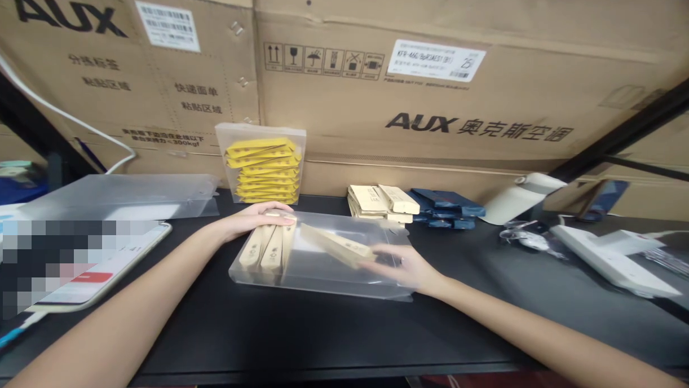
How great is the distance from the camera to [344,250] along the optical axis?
27.7 centimetres

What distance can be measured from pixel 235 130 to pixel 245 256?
259 mm

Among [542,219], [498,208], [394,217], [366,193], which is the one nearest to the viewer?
[394,217]

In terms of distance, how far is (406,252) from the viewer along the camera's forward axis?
10.96 inches

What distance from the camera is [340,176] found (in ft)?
1.47

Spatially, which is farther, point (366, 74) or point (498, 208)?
point (498, 208)

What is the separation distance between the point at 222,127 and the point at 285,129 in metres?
0.10

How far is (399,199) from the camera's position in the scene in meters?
0.40

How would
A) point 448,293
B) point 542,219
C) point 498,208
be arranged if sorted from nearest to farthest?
point 448,293 < point 498,208 < point 542,219

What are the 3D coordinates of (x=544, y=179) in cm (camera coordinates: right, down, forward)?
(41.9, -4.1, 45.0)

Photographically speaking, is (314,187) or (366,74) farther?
(314,187)

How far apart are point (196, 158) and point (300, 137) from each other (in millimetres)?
249

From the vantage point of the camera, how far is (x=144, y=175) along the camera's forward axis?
313 mm

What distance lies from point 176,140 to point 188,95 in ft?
0.39

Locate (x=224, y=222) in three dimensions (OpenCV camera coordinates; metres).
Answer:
(-0.183, 0.059, 0.245)

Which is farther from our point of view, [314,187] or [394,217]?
[314,187]

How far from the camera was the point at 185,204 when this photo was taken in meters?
0.29

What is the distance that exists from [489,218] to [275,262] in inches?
22.15

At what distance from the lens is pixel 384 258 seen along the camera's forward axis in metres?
0.27

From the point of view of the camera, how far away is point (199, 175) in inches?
13.96

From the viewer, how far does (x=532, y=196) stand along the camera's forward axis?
1.575ft

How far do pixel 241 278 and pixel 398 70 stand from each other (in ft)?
1.53

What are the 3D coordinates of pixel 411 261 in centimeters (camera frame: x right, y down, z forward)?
(9.5, 13.0, 27.2)
